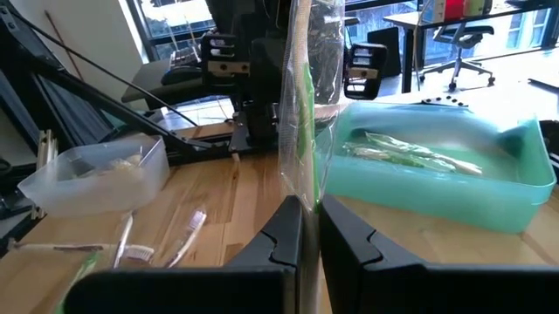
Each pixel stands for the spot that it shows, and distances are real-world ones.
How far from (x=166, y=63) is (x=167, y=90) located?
0.39m

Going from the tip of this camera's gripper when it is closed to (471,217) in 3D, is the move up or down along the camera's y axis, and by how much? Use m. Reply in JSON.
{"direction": "down", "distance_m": 0.048}

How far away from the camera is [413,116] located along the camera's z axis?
0.47m

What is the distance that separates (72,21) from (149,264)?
3.56m

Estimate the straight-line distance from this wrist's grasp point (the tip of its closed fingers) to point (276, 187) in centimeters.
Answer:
32.0

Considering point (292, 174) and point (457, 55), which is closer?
point (292, 174)

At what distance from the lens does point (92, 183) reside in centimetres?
40.5

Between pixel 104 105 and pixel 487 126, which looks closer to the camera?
pixel 487 126

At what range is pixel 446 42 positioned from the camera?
281.3 cm

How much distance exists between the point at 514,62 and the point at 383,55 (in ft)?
12.71

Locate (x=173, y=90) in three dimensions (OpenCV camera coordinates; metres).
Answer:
(-0.323, -0.190, 0.813)

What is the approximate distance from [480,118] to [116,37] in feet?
11.50

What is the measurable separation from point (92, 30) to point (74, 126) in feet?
10.31

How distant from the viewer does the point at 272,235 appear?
2.82 inches

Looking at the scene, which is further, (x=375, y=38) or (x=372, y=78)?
(x=375, y=38)

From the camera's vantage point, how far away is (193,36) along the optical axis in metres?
3.01

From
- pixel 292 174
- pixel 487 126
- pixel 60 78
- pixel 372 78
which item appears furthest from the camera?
pixel 60 78

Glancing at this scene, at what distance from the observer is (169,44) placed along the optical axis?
10.577 ft

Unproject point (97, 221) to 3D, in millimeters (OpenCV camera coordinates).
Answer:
(-279, 97, 416)

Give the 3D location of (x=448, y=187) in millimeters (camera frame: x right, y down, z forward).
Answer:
(170, 32, 294)

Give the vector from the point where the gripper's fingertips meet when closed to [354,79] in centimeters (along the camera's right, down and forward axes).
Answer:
(6.2, -9.9, 18.8)

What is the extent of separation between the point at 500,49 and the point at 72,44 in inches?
189.56

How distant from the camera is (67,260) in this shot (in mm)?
353

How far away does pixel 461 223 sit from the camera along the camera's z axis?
1.024ft

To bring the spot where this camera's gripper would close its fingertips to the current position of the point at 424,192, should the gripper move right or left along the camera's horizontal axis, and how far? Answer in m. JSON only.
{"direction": "right", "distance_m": 0.143}

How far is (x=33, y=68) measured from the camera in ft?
1.43

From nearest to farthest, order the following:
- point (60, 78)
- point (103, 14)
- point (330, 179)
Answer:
point (330, 179) < point (60, 78) < point (103, 14)
